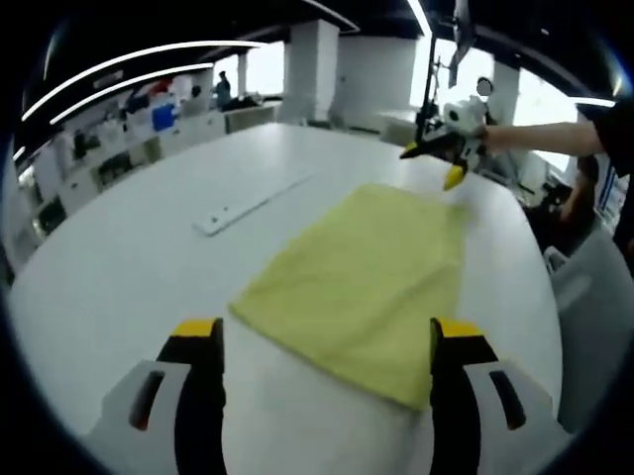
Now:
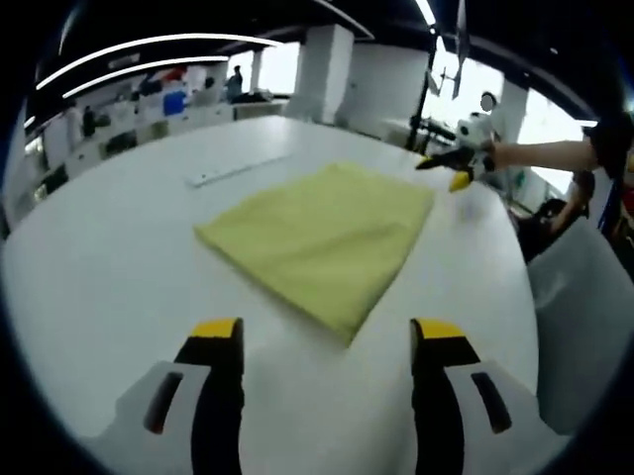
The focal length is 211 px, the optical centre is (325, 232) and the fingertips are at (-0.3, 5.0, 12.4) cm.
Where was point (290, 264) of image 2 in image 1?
[357, 346]
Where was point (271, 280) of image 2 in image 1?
[347, 372]
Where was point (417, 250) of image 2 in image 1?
[464, 290]
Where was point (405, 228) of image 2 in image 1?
[455, 267]
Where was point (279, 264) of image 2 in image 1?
[347, 349]
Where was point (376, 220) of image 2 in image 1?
[426, 263]
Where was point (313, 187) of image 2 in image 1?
[349, 226]
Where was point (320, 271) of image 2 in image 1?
[388, 348]
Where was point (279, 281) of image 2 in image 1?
[356, 372]
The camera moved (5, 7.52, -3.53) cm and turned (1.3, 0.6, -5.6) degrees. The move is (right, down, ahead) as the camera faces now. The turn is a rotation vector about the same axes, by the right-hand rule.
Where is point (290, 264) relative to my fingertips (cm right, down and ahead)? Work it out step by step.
In image 1: (357, 346)
Lens distortion: too large to triangulate
Depth by eye ~ 19.8 cm
Right of the camera = (x - centre x) * depth / focal length = (290 - 325) * 19.8 / 211 = -3.3 cm
Down from the camera = (y - centre y) * depth / focal length = (264 - 232) * 19.8 / 211 = 3.0 cm
Offset = (right, down, depth) - fingertips = (-3.3, 3.0, 19.8) - (-0.3, 5.0, 12.4) = (-3.0, -2.0, 7.4) cm
Is that point where the fingertips would close? no
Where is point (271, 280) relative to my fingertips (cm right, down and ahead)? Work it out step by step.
In image 1: (347, 372)
Lens distortion: too large to triangulate
Depth by eye ~ 17.9 cm
Right of the camera ~ -4.7 cm
Down from the camera ~ 4.3 cm
Offset = (right, down, depth) - fingertips = (-4.7, 4.3, 17.9) - (-0.3, 5.0, 12.4) = (-4.4, -0.7, 5.5) cm
Is that point where the fingertips would close? no
